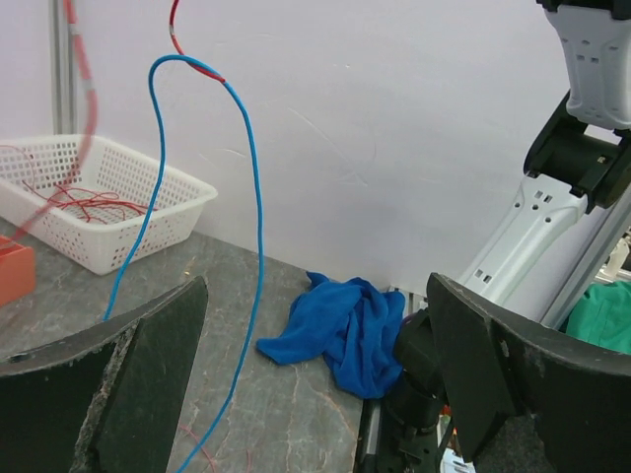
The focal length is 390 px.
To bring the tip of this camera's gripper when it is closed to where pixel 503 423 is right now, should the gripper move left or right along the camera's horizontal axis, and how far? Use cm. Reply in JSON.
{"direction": "right", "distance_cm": 4.4}

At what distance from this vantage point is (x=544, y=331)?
0.090 m

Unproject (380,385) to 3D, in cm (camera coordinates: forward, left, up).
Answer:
(49.9, -7.6, -19.2)

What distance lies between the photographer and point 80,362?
7.2 centimetres

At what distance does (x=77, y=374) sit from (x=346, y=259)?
0.703 metres

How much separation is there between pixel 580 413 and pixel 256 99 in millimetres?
703

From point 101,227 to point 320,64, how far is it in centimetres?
42.4

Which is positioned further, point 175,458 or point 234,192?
point 234,192

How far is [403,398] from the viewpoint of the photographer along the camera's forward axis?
452 mm

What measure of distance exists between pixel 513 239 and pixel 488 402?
1.137 ft

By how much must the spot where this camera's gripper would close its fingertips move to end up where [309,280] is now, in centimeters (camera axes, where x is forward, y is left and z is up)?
(56.6, 2.1, -6.0)

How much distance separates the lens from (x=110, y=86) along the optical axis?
74.1 cm

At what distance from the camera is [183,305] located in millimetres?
124

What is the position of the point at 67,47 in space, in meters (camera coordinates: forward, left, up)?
(0.714, 0.475, 0.356)

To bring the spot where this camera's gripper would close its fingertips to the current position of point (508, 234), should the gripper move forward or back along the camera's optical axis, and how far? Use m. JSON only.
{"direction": "forward", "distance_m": 0.258}

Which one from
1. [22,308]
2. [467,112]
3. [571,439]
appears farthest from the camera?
[467,112]

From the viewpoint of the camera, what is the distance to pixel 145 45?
2.286ft

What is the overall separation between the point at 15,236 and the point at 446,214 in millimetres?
711

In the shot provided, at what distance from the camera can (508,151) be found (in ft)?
2.072

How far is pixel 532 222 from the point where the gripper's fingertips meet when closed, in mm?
334

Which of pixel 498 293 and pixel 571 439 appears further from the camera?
pixel 498 293

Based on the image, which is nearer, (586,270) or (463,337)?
(463,337)

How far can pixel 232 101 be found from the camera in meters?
0.702

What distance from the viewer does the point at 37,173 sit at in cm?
70.7

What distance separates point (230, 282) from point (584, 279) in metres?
0.613

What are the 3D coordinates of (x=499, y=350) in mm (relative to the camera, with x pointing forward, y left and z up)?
(90, -42, -26)

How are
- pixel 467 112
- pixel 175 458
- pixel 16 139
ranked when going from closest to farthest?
pixel 175 458
pixel 467 112
pixel 16 139
